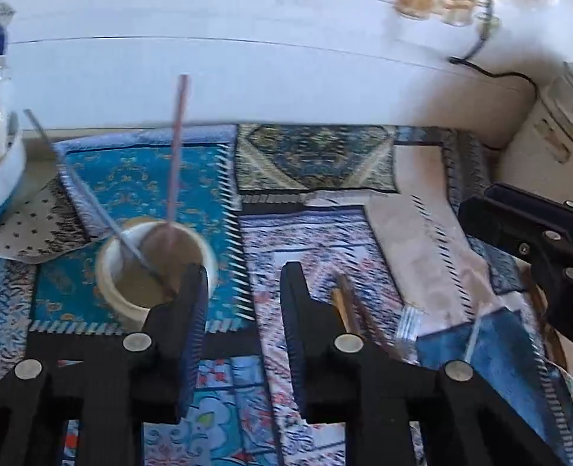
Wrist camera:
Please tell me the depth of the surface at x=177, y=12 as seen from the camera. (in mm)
Estimated at 309 mm.
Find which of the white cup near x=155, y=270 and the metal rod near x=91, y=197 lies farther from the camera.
That would be the metal rod.
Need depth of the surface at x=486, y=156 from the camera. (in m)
Roughly 0.554 m.
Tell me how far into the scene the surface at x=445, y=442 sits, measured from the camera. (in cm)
Roughly 6.4 cm.
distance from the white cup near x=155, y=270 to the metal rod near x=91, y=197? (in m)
I'd say 0.150 m.
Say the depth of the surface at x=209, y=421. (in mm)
284 mm, roughly.
